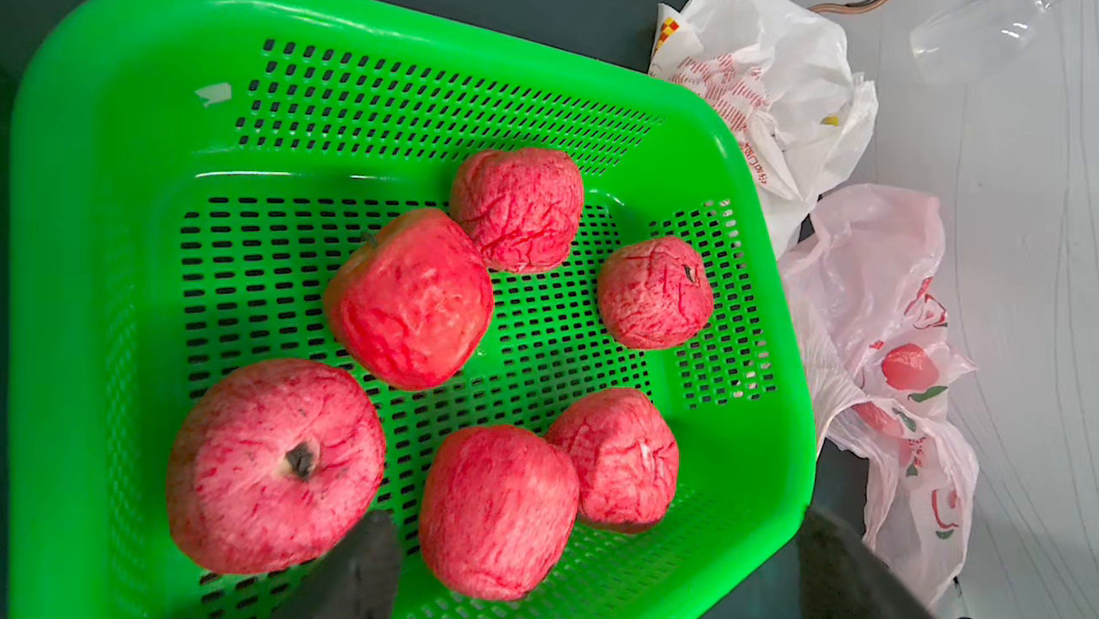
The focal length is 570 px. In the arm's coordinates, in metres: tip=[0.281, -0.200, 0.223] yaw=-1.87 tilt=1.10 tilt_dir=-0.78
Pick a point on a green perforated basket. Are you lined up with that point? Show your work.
Green perforated basket: pixel (59, 258)
Going straight down, the gripper lands at: (312, 534)
Error right in the image ≈ -0.084 m
Error up in the image ≈ 0.062 m
Image right, in the arm's axes = (cos(yaw), sin(yaw)) = (cos(-1.87), sin(-1.87)) = (-0.295, -0.956)
Image up, in the arm's axes = (-sin(yaw), cos(yaw)) = (0.956, -0.295)
Move = error right × image right + error up × image up = -0.084 × (-0.295, -0.956) + 0.062 × (0.956, -0.295) = (0.084, 0.062) m
Goal = tip + move = (0.281, -0.200) + (0.084, 0.062) = (0.365, -0.138) m
Length of the move = √(0.084² + 0.062²) = 0.104 m
Lined up (within 0.02 m)? 0.104 ≥ 0.02, so no
